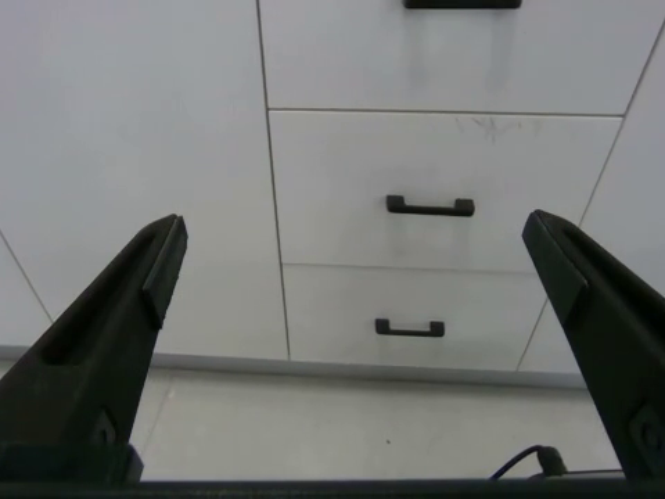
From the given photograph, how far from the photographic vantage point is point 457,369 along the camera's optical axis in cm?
74.6

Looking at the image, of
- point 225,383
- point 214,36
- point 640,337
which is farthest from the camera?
point 225,383

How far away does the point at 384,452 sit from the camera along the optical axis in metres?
0.711

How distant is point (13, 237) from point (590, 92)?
71.1 cm

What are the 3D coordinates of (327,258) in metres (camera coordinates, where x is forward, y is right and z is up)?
(0.605, -0.006, -0.013)

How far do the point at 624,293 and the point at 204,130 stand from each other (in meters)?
0.477

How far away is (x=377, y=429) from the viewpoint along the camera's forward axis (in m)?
0.737

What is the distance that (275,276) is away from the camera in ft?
2.051

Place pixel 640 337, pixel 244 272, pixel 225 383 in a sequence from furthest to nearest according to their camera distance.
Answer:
pixel 225 383 > pixel 244 272 > pixel 640 337

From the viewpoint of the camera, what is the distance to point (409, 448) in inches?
28.23

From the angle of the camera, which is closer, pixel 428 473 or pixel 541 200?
pixel 541 200

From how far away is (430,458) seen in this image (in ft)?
2.322

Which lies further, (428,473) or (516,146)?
(428,473)

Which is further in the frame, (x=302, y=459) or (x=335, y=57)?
(x=302, y=459)

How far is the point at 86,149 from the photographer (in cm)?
52.5

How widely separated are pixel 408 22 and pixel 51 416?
1.482 feet

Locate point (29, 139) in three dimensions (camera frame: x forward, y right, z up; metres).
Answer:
(0.521, -0.345, 0.126)

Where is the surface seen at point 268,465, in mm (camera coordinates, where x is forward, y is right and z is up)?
(695, -98, -330)

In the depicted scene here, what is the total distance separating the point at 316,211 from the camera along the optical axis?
1.848 feet

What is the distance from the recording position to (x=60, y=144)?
20.62 inches

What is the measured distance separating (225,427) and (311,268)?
0.322 meters

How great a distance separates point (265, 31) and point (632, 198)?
1.478 ft

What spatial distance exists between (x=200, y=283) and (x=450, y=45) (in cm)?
42.9
